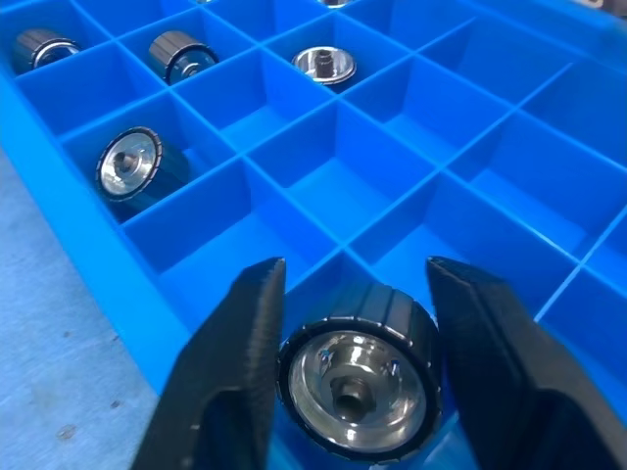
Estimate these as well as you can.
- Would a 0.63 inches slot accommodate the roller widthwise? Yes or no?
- No.
